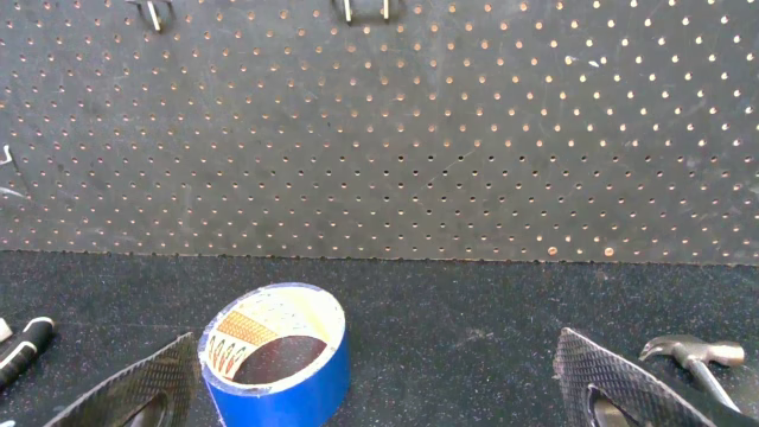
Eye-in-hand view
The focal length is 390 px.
> Should the TCP slide left or right to align with the pliers at pixel (21, 342)?
left
> What's the straight-line gap from fingertip to the hammer at pixel (700, 355)? Report lengths in cm.
27.8
> Using the camera on my hand, how far up or down is the pliers at pixel (21, 342) from where I point? Report lengths in cm. Positive means down.
15.3
